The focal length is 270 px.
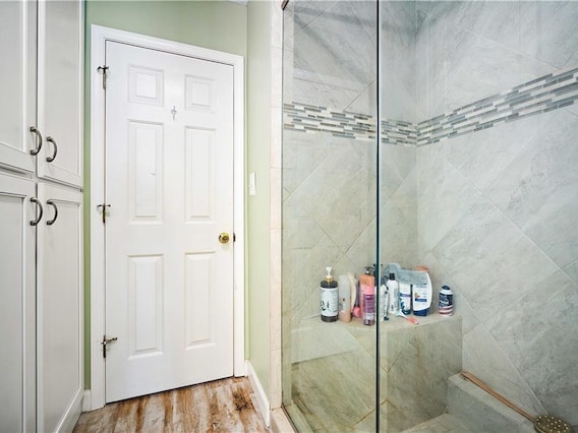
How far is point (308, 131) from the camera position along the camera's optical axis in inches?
50.8

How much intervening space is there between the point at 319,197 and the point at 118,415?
1.50 m

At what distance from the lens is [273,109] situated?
1349 mm

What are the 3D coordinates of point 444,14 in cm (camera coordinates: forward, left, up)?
(109, -62, 81)

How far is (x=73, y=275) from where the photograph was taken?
127 cm

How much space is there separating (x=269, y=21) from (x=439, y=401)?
181cm

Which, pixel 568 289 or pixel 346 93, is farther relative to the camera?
pixel 346 93

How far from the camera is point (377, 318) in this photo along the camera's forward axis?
938 mm

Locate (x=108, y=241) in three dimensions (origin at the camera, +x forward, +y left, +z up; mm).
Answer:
(1512, 985, -136)

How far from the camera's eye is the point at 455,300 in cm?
105

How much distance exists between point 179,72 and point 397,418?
6.50ft

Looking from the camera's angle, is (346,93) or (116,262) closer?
(346,93)

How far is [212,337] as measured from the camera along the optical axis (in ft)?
5.59

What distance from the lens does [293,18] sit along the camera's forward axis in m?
1.33

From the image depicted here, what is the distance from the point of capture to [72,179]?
1285 mm

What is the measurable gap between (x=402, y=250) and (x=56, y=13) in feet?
5.43

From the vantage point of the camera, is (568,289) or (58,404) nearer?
(568,289)

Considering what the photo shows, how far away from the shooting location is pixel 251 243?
1697 millimetres

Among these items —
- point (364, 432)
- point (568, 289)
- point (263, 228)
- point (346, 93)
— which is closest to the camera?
point (568, 289)

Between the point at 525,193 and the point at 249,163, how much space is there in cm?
135

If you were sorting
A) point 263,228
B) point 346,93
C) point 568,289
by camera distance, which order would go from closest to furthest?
point 568,289 < point 346,93 < point 263,228

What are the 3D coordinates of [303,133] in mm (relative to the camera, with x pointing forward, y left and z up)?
(1302, -71, 394)

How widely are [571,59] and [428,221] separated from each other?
2.02 feet
